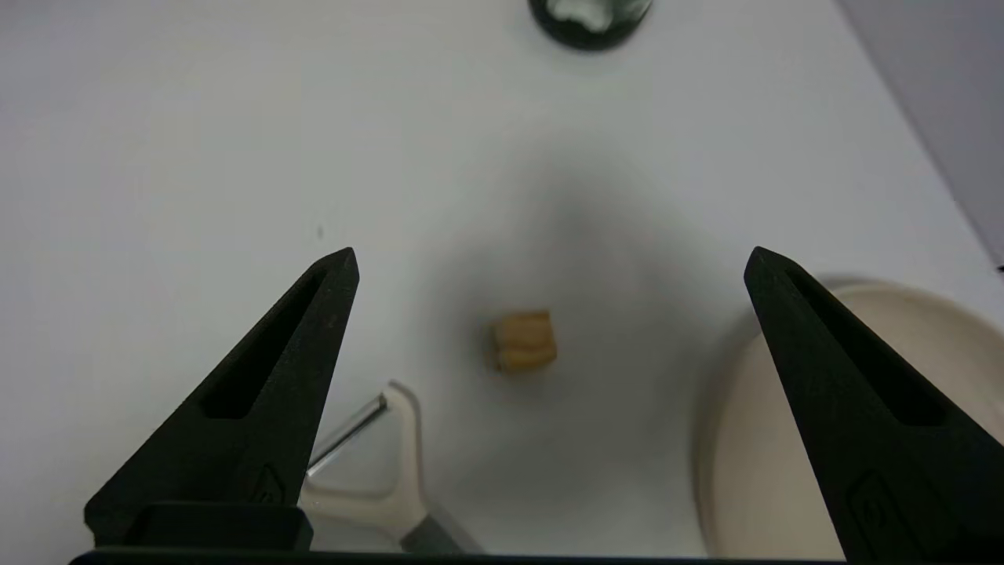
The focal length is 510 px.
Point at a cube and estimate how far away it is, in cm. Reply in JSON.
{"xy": [523, 341], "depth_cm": 25.6}
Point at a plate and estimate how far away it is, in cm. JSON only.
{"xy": [773, 440], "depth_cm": 28.3}
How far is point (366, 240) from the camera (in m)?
0.277
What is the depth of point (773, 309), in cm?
11.3
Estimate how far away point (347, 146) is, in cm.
29.1
